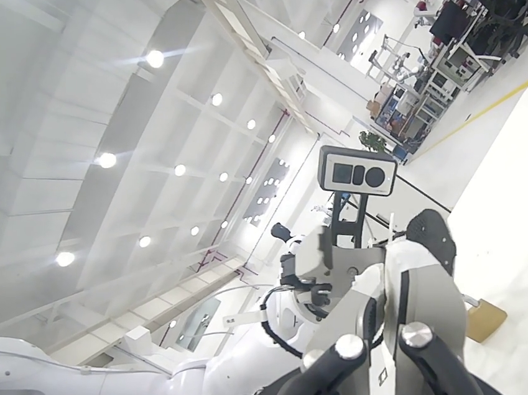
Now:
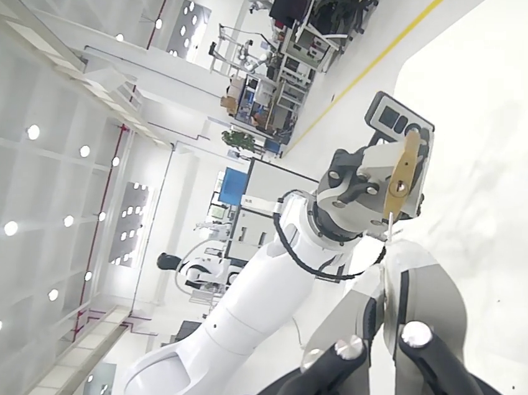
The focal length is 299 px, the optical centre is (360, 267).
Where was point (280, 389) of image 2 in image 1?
on the gripper
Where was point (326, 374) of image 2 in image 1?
on the gripper
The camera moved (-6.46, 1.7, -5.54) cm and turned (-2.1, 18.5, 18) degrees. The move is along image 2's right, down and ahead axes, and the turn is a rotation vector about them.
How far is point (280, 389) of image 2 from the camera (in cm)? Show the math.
Match in image 1: it moves with the camera, so can't triangulate
Estimated depth ≈ 7.8 cm
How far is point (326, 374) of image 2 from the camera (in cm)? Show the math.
Match in image 1: it moves with the camera, so can't triangulate
Estimated depth ≈ 8.1 cm
